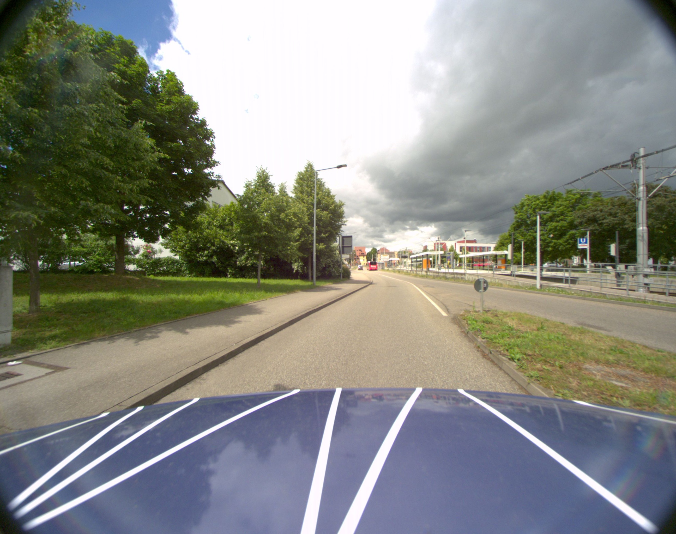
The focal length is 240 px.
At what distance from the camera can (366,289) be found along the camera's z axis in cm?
1673

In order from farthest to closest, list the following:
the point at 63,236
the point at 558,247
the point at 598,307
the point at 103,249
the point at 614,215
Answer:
1. the point at 558,247
2. the point at 614,215
3. the point at 103,249
4. the point at 598,307
5. the point at 63,236

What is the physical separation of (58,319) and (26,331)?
75 centimetres

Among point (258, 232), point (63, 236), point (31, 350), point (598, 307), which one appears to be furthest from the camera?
point (258, 232)

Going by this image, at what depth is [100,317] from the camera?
6069 mm

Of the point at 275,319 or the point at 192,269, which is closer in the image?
the point at 275,319

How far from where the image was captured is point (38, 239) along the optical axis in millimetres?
5213

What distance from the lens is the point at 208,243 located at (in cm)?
2119

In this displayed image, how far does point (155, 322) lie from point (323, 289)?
10510mm

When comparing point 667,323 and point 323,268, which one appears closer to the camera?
point 667,323

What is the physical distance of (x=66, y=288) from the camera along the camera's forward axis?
9476 millimetres

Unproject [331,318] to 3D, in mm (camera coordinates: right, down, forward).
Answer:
(-246, 1640, 7937)

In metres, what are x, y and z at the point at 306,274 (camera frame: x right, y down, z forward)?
(-3.42, 0.47, 24.63)

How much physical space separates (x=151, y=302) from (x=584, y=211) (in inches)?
1605

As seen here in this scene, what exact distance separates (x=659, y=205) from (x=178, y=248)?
42.8 metres

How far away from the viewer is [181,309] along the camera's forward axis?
24.7ft

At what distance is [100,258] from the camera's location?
56.7ft

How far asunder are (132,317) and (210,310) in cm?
194

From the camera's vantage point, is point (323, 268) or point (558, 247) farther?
point (558, 247)

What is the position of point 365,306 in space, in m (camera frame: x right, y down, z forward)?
(1.08, 1.50, 9.72)

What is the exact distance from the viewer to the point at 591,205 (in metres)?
26.8

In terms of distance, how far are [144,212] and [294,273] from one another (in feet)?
43.0

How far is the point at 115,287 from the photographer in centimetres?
1061
